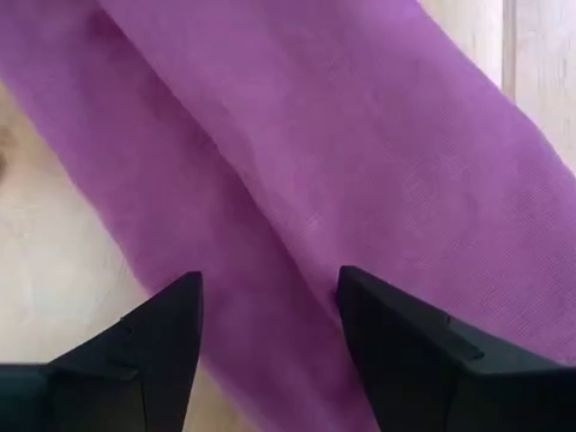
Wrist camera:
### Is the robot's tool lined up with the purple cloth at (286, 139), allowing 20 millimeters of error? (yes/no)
No.

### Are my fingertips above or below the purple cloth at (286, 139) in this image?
The fingertips appear below the purple cloth at (286, 139) in the image.

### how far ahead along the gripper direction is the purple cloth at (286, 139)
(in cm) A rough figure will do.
I'd say 3 centimeters.

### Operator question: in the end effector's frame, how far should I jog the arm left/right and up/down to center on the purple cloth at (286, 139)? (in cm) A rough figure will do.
You'd move 1 centimeter right and 4 centimeters up.

